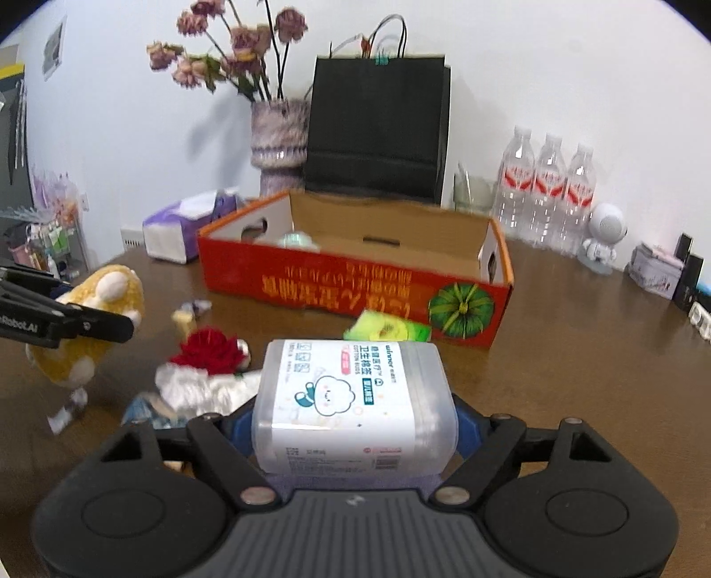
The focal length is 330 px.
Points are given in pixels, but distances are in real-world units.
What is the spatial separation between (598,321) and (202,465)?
46.0 centimetres

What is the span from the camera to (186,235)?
1.365ft

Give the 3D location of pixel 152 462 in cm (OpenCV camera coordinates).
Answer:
(-4.7, 3.3, 6.0)

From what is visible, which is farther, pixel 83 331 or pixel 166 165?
pixel 166 165

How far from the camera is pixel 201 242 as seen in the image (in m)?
0.33

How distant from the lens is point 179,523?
0.141 ft

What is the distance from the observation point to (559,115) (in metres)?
0.45

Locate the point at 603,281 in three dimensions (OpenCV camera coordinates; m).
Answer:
(0.443, -0.070, 0.469)

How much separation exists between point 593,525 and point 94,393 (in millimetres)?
330

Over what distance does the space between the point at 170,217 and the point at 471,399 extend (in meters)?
0.45

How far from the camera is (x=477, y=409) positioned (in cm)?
23.8

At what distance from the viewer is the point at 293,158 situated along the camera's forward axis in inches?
23.74

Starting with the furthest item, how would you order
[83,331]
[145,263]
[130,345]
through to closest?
[145,263], [130,345], [83,331]

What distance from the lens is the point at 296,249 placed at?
0.30 meters

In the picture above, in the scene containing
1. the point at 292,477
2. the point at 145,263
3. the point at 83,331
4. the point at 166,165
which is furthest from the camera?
the point at 166,165

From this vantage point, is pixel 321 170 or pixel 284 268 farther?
pixel 321 170

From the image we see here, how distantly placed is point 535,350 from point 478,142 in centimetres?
45.7

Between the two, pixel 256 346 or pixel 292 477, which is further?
pixel 256 346

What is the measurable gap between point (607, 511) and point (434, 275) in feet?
0.80

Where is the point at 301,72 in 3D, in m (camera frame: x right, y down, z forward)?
(-0.124, -0.561, 0.586)

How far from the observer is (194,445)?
0.244 feet

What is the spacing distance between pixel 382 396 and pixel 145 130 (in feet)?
3.99

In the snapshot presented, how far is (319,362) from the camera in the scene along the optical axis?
5.25 inches
